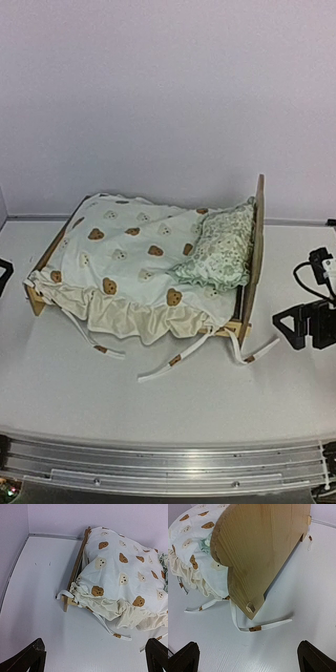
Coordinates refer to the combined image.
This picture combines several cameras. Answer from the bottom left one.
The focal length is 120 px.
Query: For the low footboard at column 76, row 571, what's the left/right correction for the gripper?
A: right: 6.2cm
B: left: 6.2cm
Result: B
Query: Would a 60cm advance of the TCP along its approach vector fall short of the low footboard at column 76, row 571?
A: No
B: Yes
Result: A
